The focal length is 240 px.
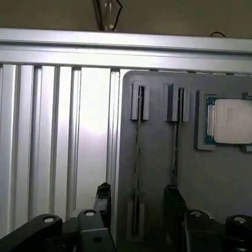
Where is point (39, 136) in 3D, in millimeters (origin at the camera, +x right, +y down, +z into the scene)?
(-86, 10, 233)

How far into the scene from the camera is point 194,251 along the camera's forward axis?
7.8 centimetres

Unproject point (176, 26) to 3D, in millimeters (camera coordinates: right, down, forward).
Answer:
(235, -460, 1088)

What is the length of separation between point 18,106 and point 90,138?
0.079 metres

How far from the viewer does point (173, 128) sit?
0.235 meters

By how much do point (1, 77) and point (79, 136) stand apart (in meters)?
0.100

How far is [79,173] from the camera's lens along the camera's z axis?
235mm

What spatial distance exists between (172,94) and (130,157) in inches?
2.86

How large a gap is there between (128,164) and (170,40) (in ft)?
0.433

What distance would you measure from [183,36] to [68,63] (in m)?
0.121

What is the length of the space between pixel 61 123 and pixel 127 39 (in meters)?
0.108

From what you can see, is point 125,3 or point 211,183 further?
point 125,3

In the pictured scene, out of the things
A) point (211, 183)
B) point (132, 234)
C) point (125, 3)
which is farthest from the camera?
point (125, 3)

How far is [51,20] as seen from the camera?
105.4 cm

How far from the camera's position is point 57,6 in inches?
41.59

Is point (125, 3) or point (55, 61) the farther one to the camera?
point (125, 3)

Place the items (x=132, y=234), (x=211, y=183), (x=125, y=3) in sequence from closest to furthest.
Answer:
(x=132, y=234) → (x=211, y=183) → (x=125, y=3)

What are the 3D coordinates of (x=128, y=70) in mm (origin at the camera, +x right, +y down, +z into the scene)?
(3, -55, 235)

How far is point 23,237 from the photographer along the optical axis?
0.085 m

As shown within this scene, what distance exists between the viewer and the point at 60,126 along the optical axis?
23.5 cm

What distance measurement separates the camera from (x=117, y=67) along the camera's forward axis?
0.238m

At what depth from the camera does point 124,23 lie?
1074mm

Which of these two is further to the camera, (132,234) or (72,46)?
(72,46)
